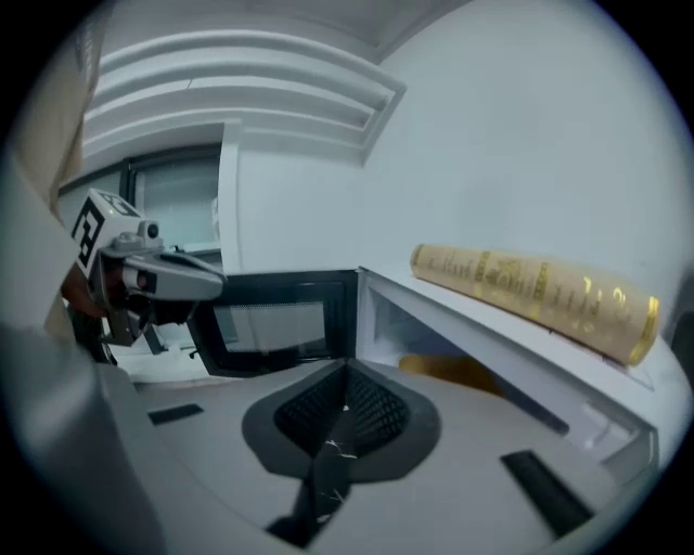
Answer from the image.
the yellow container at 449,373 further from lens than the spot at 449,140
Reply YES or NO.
NO

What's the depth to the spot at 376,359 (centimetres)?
Looks like 32.2 centimetres.

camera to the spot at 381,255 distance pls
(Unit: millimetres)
Somewhere near 1152 millimetres.

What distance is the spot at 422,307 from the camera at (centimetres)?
15.3 centimetres, roughly.

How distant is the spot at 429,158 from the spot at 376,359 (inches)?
The distance is about 37.7 inches.

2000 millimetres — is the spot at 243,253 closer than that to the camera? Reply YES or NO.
YES

